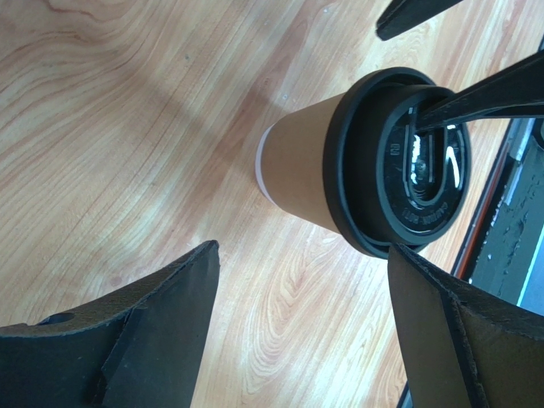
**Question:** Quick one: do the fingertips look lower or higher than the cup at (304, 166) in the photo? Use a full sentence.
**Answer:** In the photo, the fingertips appear lower than the cup at (304, 166).

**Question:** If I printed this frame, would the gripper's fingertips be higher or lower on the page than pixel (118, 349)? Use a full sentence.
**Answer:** In the frame, the gripper's fingertips appear higher than pixel (118, 349).

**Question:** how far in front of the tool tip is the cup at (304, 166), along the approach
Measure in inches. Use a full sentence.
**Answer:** In the pointing direction, the distance still to close between the jaws and the cup at (304, 166) is 1.8 inches.

